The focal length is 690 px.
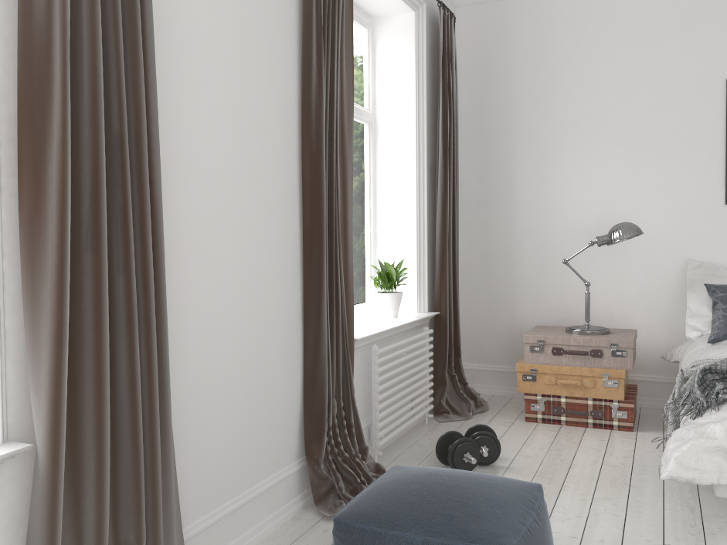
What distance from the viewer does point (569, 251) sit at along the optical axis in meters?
4.84

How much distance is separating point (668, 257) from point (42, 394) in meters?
4.12

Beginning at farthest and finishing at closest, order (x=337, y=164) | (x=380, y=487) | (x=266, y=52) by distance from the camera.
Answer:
1. (x=337, y=164)
2. (x=266, y=52)
3. (x=380, y=487)

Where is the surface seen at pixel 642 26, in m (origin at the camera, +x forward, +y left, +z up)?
(4.59, -1.88, 1.66)

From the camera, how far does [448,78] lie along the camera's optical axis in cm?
456

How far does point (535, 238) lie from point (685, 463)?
2.69 m

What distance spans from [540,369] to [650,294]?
104 cm

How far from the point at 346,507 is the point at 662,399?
3.35 meters

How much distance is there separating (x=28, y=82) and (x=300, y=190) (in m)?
1.46

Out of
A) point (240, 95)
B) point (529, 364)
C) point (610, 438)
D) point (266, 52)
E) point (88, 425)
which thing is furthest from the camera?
point (529, 364)

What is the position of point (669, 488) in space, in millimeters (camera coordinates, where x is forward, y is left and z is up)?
(3147, -1404, -991)

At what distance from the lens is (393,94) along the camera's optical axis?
14.6 ft

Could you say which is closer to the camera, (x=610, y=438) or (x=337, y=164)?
(x=337, y=164)

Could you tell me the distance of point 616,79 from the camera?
184 inches

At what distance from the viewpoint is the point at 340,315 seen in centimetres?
312

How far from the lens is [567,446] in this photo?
3794mm

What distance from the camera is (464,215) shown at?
202 inches

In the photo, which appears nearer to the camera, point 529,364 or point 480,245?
point 529,364

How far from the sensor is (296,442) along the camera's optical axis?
293 cm

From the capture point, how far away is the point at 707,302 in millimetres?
4168

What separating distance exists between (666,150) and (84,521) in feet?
13.8

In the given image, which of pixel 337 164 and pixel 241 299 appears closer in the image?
pixel 241 299

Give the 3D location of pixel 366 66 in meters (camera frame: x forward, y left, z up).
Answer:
(4.44, -0.02, 1.34)
